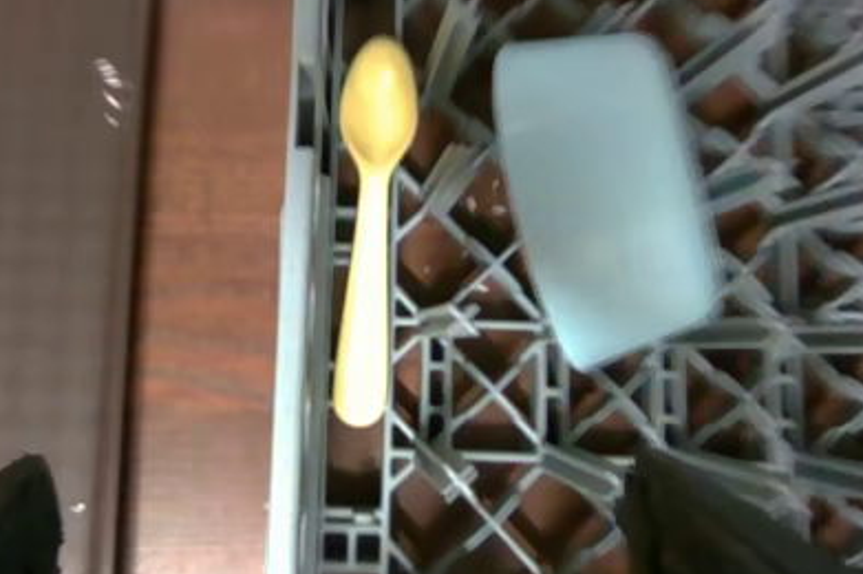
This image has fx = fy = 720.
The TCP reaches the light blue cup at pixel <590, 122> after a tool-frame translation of 8 centimetres to the right, 2 centimetres up and 14 centimetres forward.
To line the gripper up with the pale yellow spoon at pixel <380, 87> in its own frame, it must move 1 centimetre up.
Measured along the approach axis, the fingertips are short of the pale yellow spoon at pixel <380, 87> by 23 centimetres.
